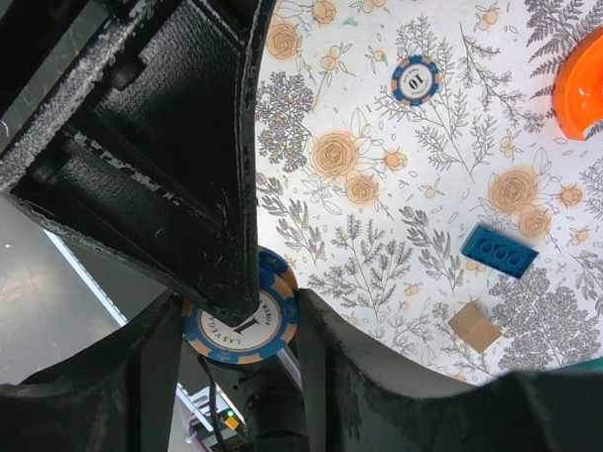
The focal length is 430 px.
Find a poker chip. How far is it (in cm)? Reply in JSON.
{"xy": [417, 76], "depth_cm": 35.9}
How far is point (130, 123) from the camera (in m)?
0.099
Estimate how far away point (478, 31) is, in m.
0.350
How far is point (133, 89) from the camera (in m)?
0.094
